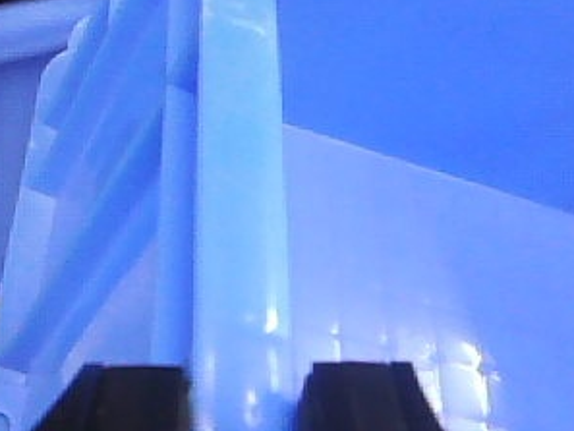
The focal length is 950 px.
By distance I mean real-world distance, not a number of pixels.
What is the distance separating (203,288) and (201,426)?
18mm

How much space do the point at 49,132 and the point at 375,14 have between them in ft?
0.401

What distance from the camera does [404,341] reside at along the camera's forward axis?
35.6 cm

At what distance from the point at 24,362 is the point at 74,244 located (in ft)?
0.139

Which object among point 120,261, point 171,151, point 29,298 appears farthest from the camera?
point 29,298

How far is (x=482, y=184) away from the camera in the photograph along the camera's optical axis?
1.376 feet

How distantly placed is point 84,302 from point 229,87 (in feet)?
0.259

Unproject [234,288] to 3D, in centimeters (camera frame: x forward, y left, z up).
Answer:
(11.4, 0.6, -0.9)

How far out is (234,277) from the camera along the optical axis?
114 millimetres

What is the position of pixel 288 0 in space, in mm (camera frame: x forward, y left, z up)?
(337, -1, 77)

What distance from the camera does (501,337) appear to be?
37.6 cm

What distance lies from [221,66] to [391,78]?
0.798 feet

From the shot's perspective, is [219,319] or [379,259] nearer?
[219,319]

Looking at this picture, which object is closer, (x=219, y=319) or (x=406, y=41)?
(x=219, y=319)

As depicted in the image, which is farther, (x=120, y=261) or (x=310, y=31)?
(x=310, y=31)

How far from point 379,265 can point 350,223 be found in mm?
20

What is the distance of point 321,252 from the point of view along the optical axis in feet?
1.179

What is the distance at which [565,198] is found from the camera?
42.8 centimetres

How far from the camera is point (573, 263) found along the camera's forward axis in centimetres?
41.5

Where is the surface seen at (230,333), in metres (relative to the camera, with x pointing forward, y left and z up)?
(0.111, 0.006, -0.014)

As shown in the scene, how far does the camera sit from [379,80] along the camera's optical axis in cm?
36.6

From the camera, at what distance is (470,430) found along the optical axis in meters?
0.355

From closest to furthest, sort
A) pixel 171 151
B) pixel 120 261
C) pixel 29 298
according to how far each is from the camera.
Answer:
pixel 171 151 < pixel 120 261 < pixel 29 298
